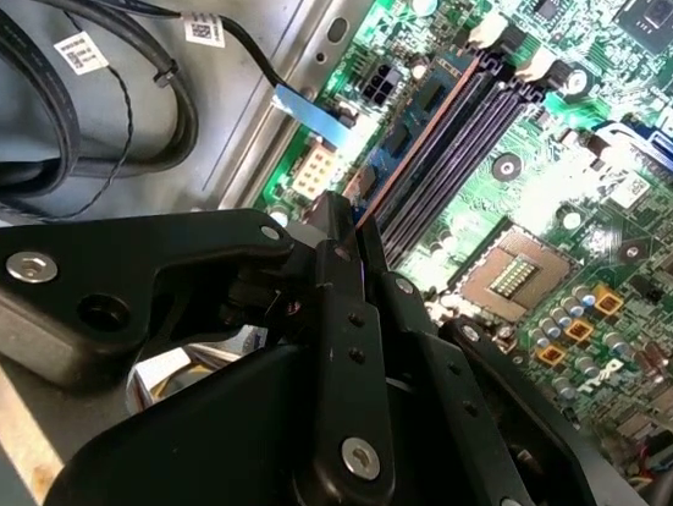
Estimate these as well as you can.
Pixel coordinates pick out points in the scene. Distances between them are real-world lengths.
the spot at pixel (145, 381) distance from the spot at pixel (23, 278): 6 inches.
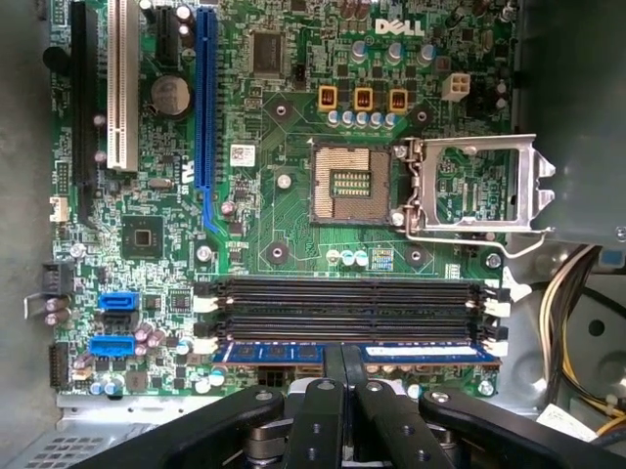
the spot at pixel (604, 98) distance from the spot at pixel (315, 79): 5 inches.
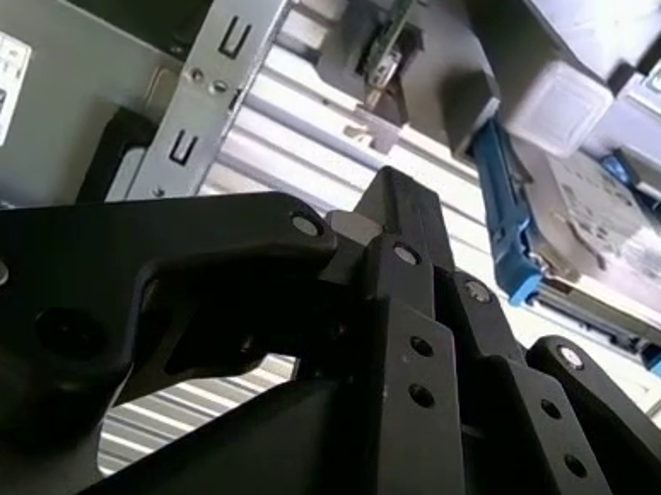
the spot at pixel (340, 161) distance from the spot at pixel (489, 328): 11 inches.
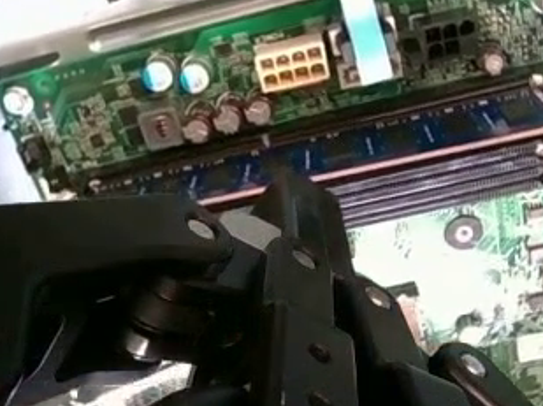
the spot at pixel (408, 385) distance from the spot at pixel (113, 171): 5 inches.
